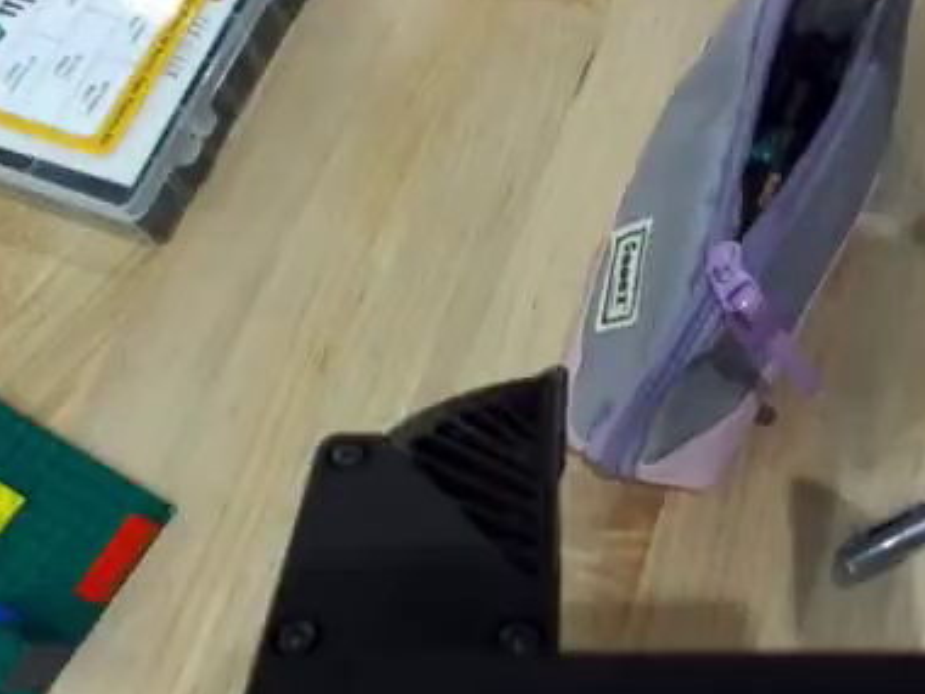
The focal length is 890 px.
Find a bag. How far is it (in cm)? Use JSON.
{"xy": [789, 91], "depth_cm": 37.2}
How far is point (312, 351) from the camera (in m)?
0.362
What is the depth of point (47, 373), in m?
0.357
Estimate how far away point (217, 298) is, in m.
0.370
